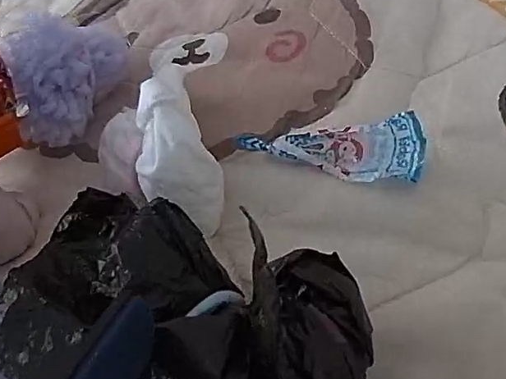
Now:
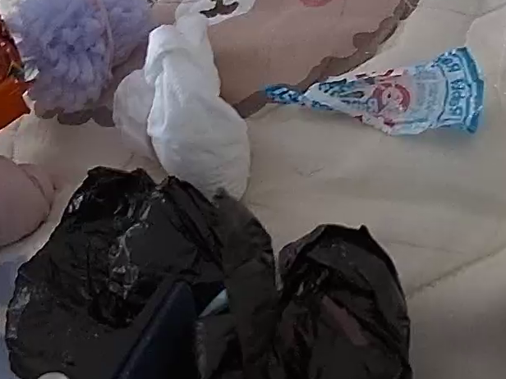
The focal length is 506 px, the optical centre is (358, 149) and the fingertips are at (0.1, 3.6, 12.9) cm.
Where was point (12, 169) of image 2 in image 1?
[3, 196]
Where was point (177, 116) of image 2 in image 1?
[166, 159]
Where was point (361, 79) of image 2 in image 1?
[323, 134]
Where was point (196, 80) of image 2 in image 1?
[184, 129]
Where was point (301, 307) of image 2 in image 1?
[284, 313]
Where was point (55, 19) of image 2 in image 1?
[47, 60]
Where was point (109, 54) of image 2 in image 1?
[92, 94]
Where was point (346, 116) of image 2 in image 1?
[308, 164]
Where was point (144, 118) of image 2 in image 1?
[131, 158]
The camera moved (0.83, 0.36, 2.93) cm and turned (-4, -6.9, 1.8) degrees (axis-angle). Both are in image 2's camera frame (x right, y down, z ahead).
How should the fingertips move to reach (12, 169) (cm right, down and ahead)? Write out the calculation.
Same point in image 1: (3, 196)
Lens distortion: noticeable, but triangulation still works here
With the camera's turn undone = (3, 196) rotated by (4, 6.9, -1.8) degrees = (89, 168)
Parallax in x = 89 - 12 = 77 px
Pixels from centre = 89 - 358 = -269 px
Depth = (focal length · move right - pixels from centre · move ahead) / parallax = (506 · 0.83 - (-269) · 2.93) / 77 = (419.98 - (-788.17)) / 77 = 1208.15 / 77 = 15.7 cm
Right of the camera ≈ -13.0 cm
Down from the camera ≈ 0.8 cm
Offset = (right, down, depth) - fingertips = (-13.0, 0.8, 15.7) - (0.1, 3.6, 12.9) = (-13.1, -2.8, 2.8) cm
Is that point where the fingertips would close? no
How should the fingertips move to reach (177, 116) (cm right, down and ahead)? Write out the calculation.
Same point in image 1: (166, 159)
Lens distortion: small
With the camera's turn undone = (166, 159) rotated by (4, 6.9, -1.8) degrees = (233, 129)
Parallax in x = 233 - 177 = 56 px
Pixels from centre = 233 - 358 = -125 px
Depth = (focal length · move right - pixels from centre · move ahead) / parallax = (506 · 0.83 - (-125) · 2.93) / 56 = (419.98 - (-366.25)) / 56 = 786.23 / 56 = 14.0 cm
Right of the camera ≈ -5.2 cm
Down from the camera ≈ -0.9 cm
Offset = (right, down, depth) - fingertips = (-5.2, -0.9, 14.0) - (0.1, 3.6, 12.9) = (-5.3, -4.5, 1.1) cm
Is that point where the fingertips would close? no
